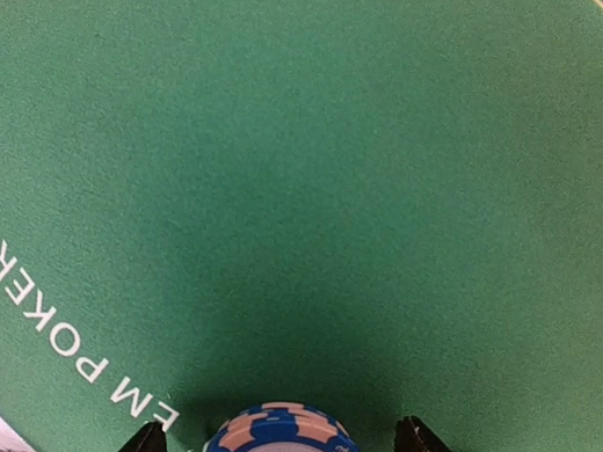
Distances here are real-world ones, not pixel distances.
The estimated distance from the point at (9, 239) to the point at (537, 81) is 147mm.
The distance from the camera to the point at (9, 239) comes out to 89mm.
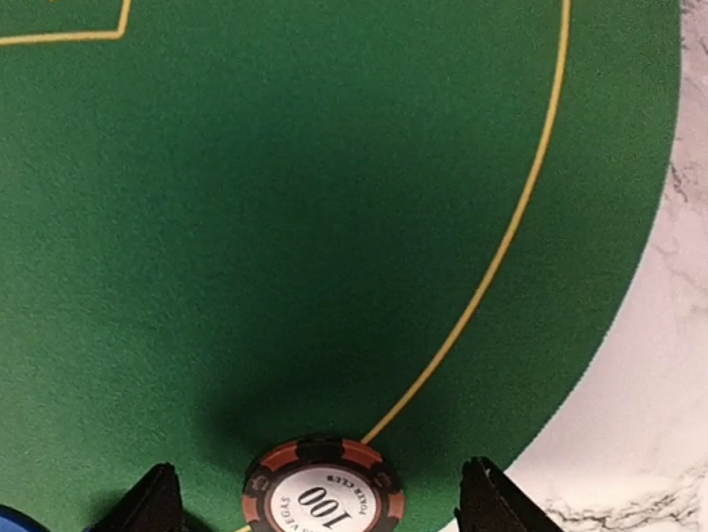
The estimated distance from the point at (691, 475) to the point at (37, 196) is 209mm.
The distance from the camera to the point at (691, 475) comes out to 121mm.
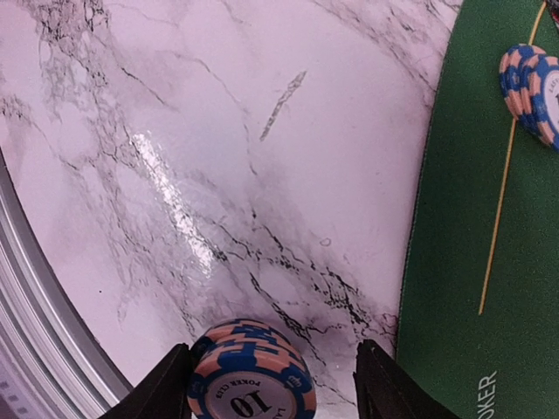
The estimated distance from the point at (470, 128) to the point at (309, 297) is 86mm.
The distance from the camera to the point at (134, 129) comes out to 101mm.
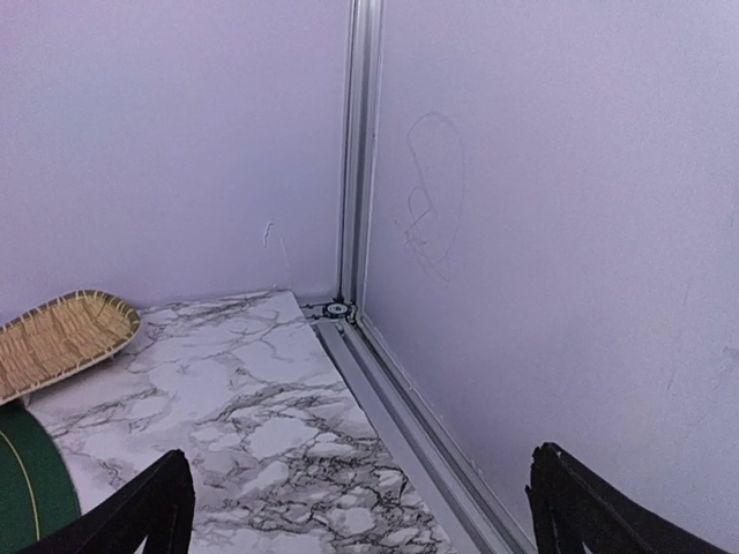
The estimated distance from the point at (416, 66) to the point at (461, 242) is 178mm.
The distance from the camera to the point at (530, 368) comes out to 253mm.
